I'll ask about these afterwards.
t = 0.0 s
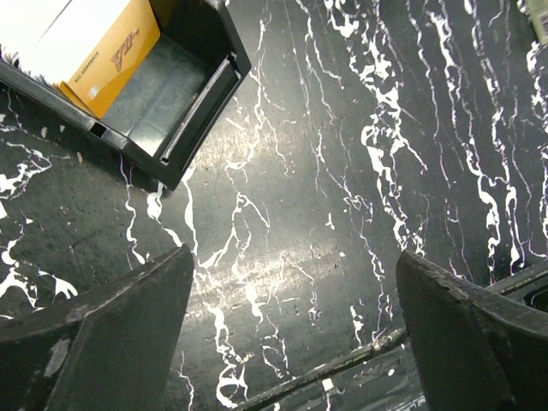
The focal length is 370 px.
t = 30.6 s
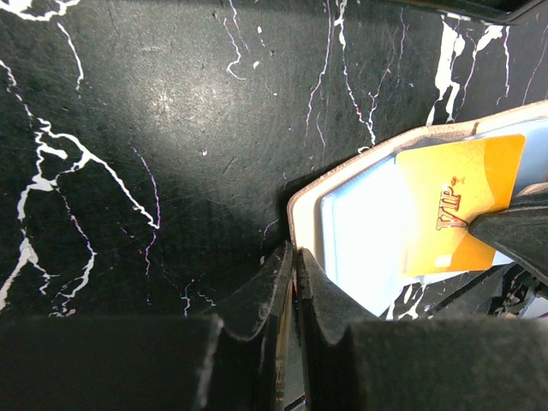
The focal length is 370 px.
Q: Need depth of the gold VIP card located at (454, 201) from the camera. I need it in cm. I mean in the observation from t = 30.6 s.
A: 17.3 centimeters.
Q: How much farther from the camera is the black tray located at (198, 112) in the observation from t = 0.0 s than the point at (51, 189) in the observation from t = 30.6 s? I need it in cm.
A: 18.7 centimeters.
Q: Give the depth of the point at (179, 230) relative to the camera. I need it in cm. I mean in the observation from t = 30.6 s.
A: 11.9 centimeters.
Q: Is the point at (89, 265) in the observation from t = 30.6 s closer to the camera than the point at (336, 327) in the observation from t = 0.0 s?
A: Yes.
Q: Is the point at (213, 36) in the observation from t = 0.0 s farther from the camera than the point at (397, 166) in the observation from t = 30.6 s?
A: Yes.
